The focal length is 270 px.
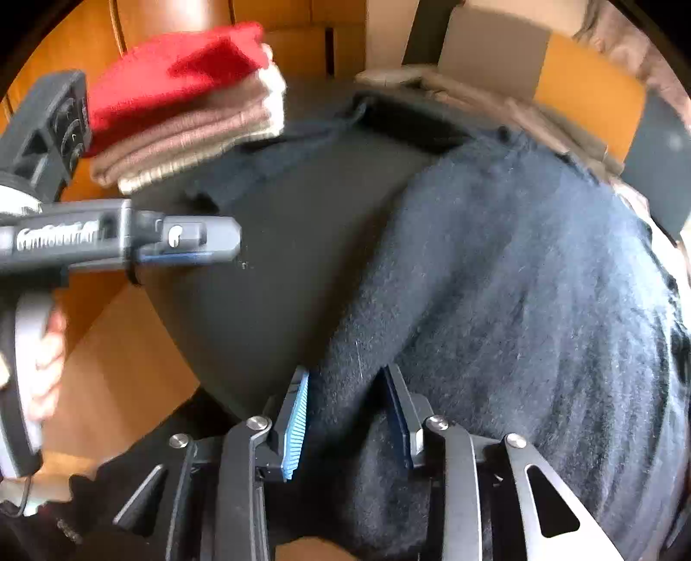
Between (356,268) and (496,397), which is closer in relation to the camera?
(496,397)

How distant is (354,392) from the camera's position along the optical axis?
0.351 feet

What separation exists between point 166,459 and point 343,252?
0.17 meters

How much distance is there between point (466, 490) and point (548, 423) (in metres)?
0.10

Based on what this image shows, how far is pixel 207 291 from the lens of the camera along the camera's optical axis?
0.18 m

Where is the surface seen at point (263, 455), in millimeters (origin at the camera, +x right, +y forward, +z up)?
(-22, 61, -42)

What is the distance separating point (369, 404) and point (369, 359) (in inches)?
0.80

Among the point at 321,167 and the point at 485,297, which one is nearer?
the point at 485,297

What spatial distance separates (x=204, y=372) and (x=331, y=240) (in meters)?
0.13

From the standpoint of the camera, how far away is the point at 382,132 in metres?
0.29

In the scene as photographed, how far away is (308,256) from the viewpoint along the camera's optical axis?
192 millimetres

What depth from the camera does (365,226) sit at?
204 mm

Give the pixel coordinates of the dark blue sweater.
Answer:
(518,280)

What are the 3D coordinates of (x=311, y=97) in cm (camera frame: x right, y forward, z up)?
(-6.4, 40.8, 39.9)

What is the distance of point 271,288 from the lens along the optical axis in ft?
0.59

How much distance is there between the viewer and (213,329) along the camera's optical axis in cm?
16.6

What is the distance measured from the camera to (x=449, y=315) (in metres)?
0.13
